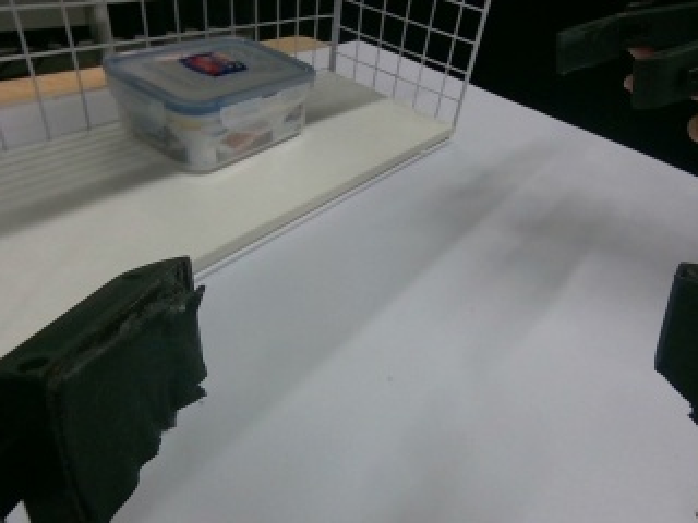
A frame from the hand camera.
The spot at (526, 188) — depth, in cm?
39.7 cm
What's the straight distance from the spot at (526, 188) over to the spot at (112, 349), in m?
0.387 m
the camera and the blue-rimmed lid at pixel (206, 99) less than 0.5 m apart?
Yes
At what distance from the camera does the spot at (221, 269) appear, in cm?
27.3 cm
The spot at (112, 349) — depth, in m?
0.066 m
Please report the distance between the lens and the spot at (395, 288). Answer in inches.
11.0 in
